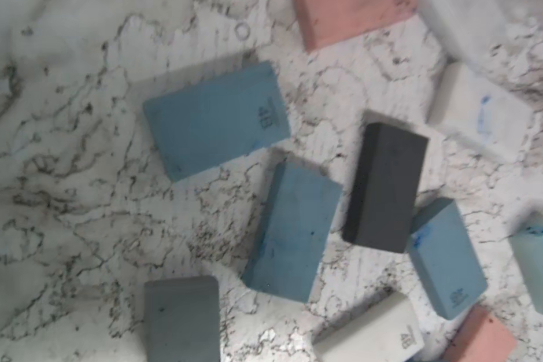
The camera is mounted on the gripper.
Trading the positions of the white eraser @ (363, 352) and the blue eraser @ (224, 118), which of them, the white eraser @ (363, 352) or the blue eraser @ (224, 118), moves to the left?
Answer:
The white eraser
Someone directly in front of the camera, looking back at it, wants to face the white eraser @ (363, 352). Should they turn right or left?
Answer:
Left
